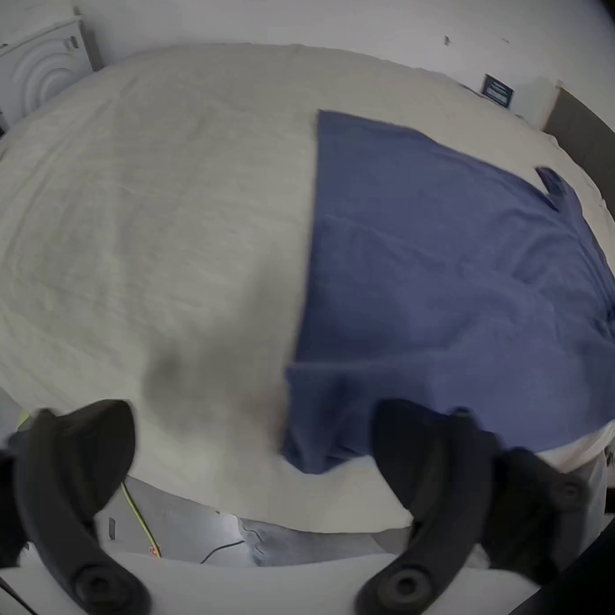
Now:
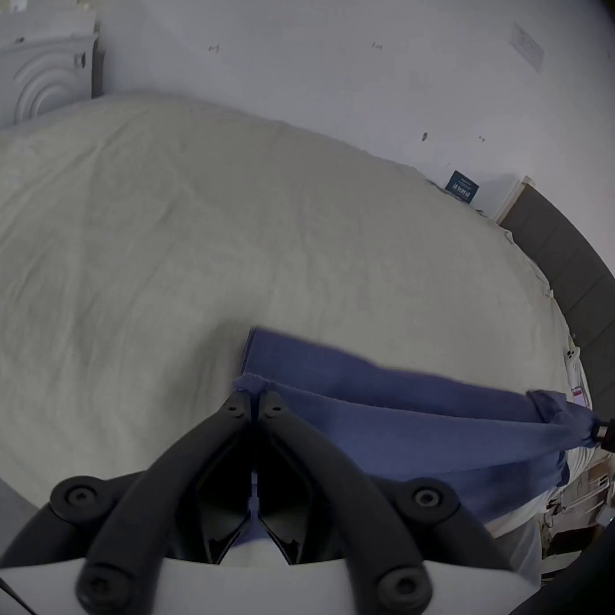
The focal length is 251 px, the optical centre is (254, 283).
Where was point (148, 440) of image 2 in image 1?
[210, 336]
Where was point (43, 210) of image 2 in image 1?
[71, 159]
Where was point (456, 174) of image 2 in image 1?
[488, 77]
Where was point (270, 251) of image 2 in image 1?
[315, 138]
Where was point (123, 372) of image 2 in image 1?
[175, 267]
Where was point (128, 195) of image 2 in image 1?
[155, 122]
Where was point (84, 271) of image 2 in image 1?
[122, 190]
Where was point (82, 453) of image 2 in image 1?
[134, 366]
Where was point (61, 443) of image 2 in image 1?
[111, 360]
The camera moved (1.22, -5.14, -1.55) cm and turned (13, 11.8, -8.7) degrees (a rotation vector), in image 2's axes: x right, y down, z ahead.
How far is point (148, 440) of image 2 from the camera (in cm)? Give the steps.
In image 1: (210, 336)
Lens distortion: too large to triangulate
Estimated depth: about 13.7 cm
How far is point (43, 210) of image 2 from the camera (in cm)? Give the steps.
In image 1: (71, 159)
Lens distortion: too large to triangulate
Estimated depth: about 25.0 cm
